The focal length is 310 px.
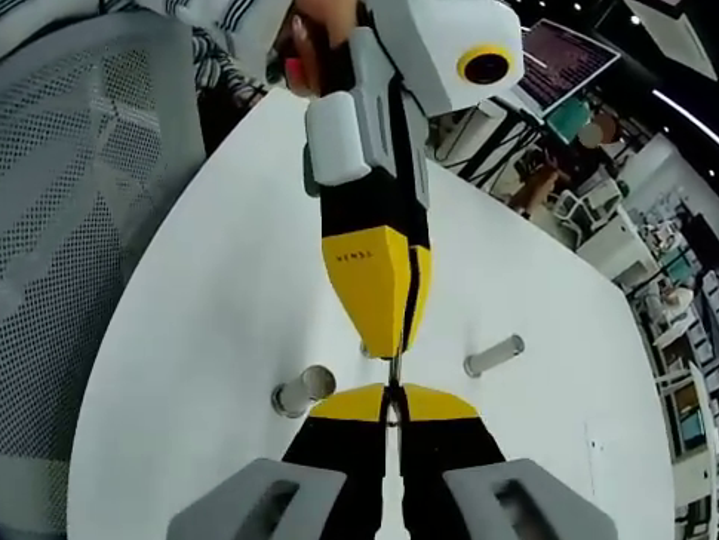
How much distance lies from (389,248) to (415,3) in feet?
0.334

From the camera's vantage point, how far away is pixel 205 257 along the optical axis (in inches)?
9.29

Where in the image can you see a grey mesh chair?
(33, 255)

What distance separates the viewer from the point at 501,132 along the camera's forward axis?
2.320ft

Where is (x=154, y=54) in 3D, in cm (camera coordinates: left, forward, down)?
(17.6, 17.3, -17.3)

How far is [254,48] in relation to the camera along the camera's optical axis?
0.424 ft

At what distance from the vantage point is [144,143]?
20.7cm

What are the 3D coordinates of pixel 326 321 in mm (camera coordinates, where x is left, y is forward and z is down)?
(27, 259, 43)

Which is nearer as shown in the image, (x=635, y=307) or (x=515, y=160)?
(x=515, y=160)

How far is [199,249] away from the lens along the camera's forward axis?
23.6 centimetres

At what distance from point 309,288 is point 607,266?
340.3 cm

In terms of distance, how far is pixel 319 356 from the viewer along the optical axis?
23.8 cm

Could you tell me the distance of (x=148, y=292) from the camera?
0.641 feet

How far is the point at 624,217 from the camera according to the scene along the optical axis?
242.8cm

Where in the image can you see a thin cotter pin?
(393, 374)

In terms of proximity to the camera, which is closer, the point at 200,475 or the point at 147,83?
the point at 200,475

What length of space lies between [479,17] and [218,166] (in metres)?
0.282

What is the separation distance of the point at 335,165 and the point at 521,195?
2.225 m
